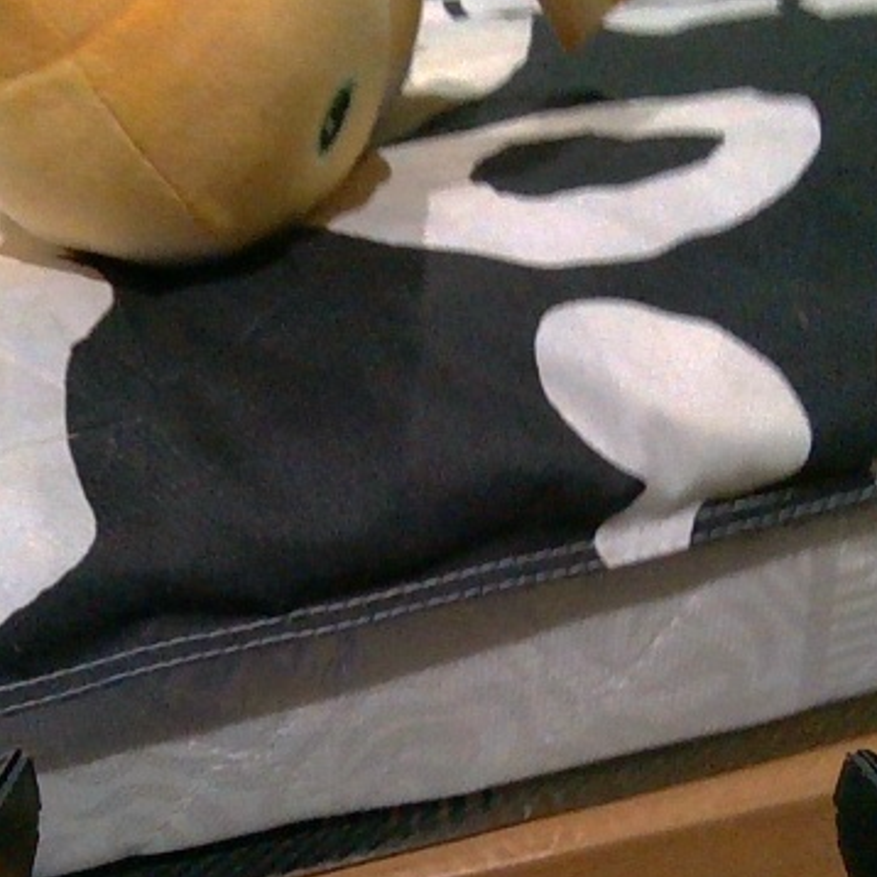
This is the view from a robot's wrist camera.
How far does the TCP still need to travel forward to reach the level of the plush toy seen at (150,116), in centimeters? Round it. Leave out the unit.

11

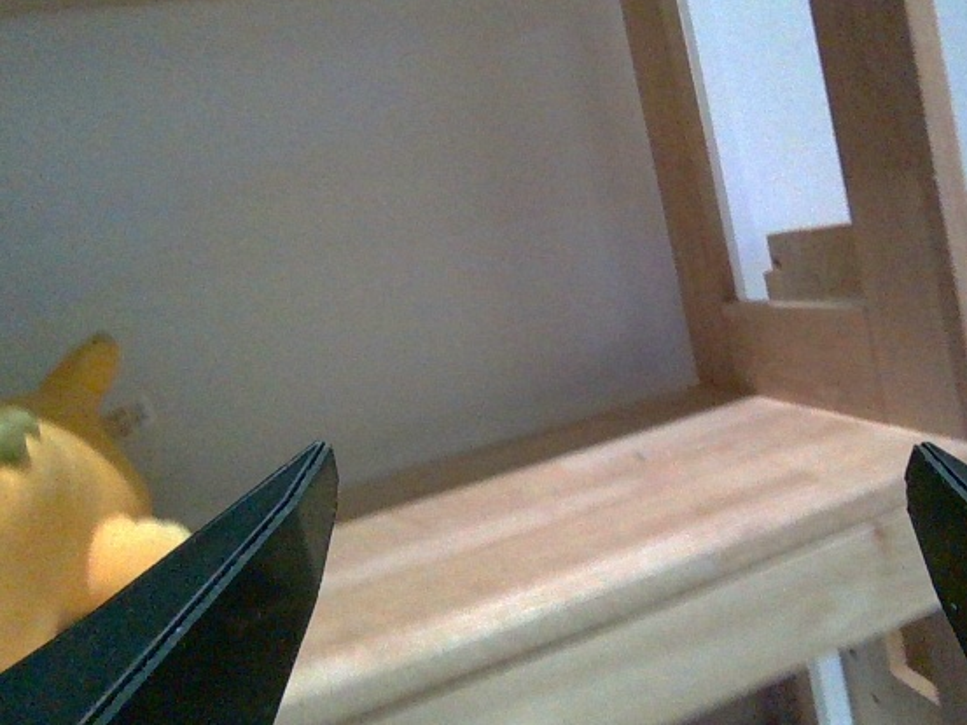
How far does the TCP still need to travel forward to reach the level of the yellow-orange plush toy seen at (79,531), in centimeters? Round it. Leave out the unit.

12

